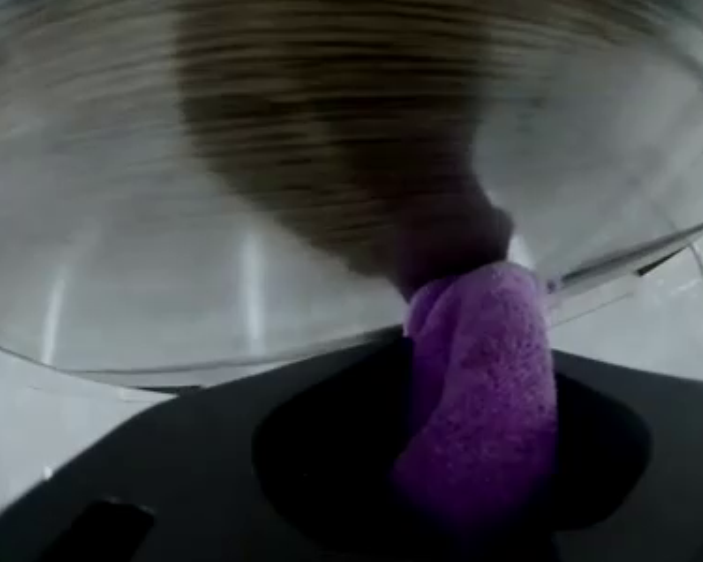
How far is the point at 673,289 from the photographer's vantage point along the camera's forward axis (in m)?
0.346

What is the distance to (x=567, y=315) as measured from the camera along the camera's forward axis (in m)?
0.368

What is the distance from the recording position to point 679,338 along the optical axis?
32.1 cm

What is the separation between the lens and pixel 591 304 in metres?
0.367

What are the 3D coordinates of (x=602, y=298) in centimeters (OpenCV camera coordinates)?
(40.8, 5.5, 36.6)

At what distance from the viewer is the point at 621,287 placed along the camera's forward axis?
0.366 m

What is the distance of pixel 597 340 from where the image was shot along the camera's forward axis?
0.354 metres

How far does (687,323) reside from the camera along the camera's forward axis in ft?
1.059

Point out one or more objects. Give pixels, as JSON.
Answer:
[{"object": "purple cloth", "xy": [478, 371]}]

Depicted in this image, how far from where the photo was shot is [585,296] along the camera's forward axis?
0.370 m
